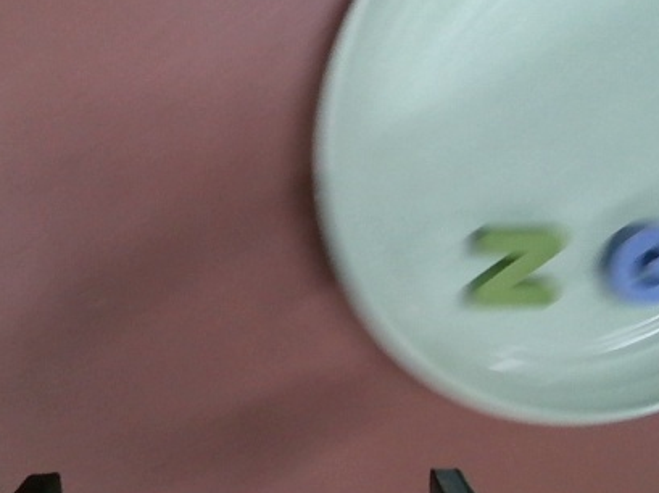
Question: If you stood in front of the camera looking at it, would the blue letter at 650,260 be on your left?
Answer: yes

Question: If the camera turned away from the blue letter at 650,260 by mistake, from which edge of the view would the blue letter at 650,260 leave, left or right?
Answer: right

